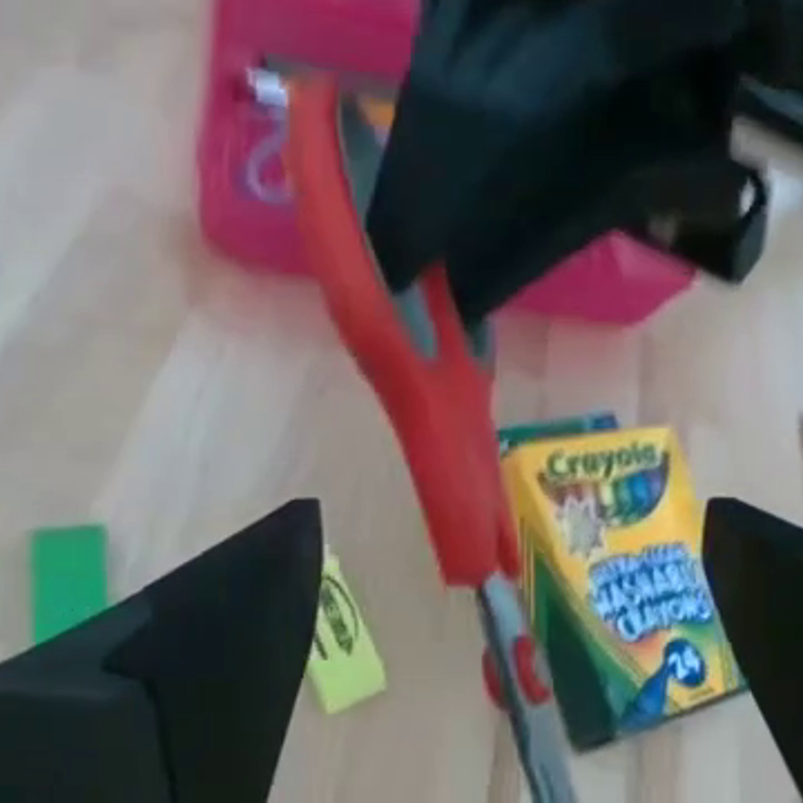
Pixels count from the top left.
If the camera may only move in a straight line, which of the red-handled metal scissors at x=418, y=353 or the green eraser at x=68, y=547 is the longer trip to bump? Answer in JSON.
=> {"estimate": "the green eraser"}
Is the green eraser at x=68, y=547 more or less of a hazard to an arm working on the left side of the view than to one on the right? Answer in JSON.
=> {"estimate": "more"}
After a horizontal flip of the picture, which one should I tell a viewer is the leftmost, the red-handled metal scissors at x=418, y=353 or the green eraser at x=68, y=547? Answer in JSON.
=> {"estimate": "the red-handled metal scissors"}
If this were one lens of a stereo pair, which would show the larger disparity between left and right images: the red-handled metal scissors at x=418, y=353 or the green eraser at x=68, y=547? Answer in JSON.
=> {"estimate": "the red-handled metal scissors"}
